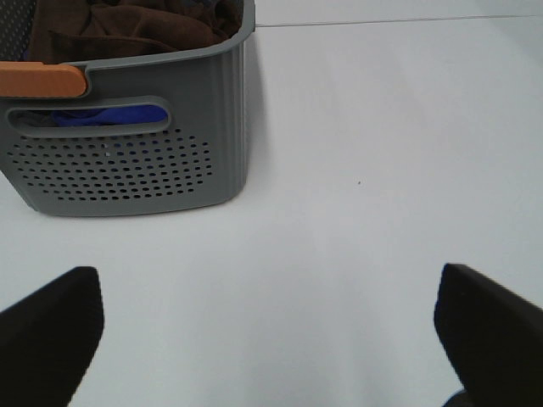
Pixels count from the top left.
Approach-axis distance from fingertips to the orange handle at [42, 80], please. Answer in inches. around 7.8 in
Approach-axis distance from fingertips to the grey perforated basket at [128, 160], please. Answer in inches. around 10.0 in
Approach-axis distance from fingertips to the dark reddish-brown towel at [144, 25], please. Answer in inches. around 16.2 in
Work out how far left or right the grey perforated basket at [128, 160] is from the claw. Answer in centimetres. left: 12.1 cm
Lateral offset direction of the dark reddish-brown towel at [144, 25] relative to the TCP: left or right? left
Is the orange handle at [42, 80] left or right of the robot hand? left
